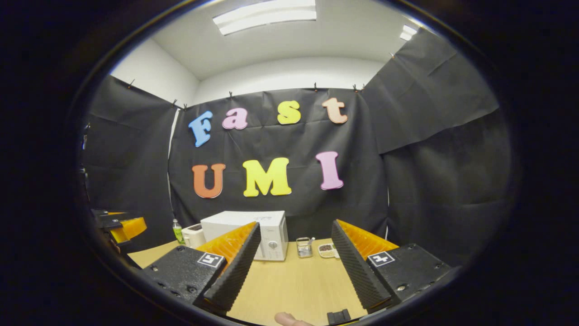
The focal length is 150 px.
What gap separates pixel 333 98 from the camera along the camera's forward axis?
3.184ft

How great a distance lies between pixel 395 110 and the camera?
65.4 centimetres

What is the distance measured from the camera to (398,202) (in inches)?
27.88

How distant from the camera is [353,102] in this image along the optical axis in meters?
0.942

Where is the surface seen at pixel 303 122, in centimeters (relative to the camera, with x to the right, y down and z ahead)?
(9.0, -34.2, 94.9)

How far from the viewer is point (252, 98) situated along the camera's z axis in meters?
1.010

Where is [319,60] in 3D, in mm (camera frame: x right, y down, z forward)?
(328, -1388, 1205)

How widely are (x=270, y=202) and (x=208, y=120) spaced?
0.926 m

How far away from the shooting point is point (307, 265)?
1.576 ft

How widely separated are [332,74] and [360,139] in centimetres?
94.2

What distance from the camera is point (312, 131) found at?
0.917 metres

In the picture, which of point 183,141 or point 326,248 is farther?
point 183,141

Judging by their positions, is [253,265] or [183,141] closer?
[253,265]

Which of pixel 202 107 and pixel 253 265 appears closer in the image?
pixel 253 265

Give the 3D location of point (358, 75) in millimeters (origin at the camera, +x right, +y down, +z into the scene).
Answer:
(760, -1146, 1157)

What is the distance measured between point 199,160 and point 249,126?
51.5 cm

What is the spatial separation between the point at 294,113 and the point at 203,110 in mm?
838

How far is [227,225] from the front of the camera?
1.908ft

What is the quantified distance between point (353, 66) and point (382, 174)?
56.86 inches

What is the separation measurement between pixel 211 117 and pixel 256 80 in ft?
2.075

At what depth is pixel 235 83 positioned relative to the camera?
1194mm
